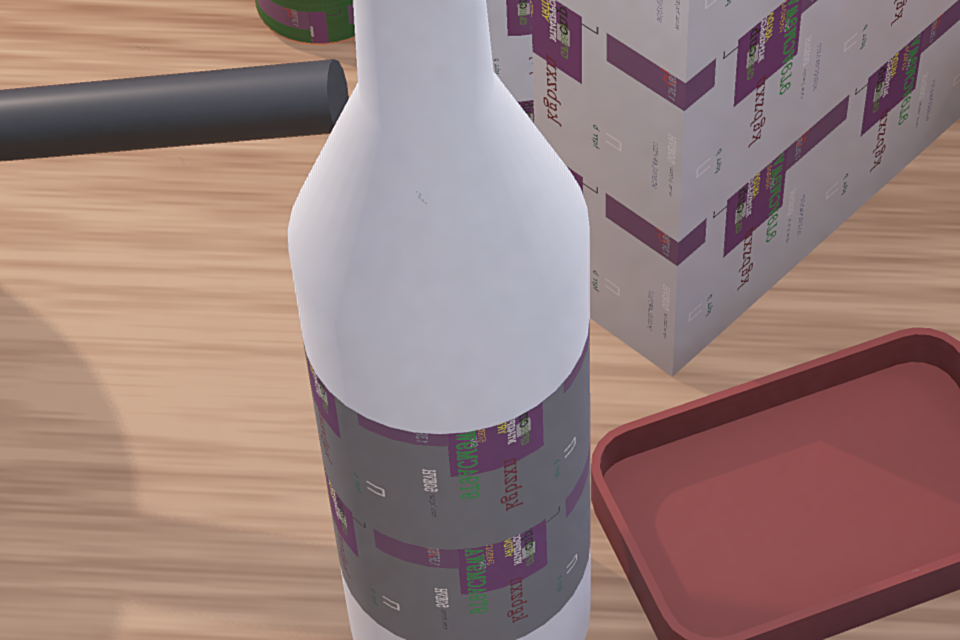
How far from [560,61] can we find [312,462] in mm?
160

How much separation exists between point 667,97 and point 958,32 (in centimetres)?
16.8

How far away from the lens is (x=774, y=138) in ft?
2.411

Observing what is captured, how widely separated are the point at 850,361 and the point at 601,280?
0.284 ft

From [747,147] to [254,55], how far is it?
0.237m

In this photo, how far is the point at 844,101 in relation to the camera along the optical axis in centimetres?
76.0

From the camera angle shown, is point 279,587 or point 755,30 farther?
point 279,587

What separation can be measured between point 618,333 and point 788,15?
0.143 metres

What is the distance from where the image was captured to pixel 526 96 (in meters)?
0.790

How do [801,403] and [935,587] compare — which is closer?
[935,587]

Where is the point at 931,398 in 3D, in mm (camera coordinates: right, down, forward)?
(150, 26, 768)

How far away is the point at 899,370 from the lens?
2.544 ft

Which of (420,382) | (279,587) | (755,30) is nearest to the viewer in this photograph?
(420,382)

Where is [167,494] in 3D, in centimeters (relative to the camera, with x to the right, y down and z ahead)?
(-10.3, 5.7, 76.0)

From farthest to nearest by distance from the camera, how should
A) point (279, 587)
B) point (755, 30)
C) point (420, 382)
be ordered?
point (279, 587) > point (755, 30) > point (420, 382)

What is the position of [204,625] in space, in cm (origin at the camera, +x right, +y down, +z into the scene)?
(-8.7, 9.6, 72.9)

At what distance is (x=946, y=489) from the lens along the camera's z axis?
2.446 ft

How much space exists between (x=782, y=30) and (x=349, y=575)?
208 millimetres

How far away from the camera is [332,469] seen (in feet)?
2.080

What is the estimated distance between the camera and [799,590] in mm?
725

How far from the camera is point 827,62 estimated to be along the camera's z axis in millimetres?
733

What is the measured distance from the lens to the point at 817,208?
2.604 ft

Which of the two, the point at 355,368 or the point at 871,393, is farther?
the point at 871,393
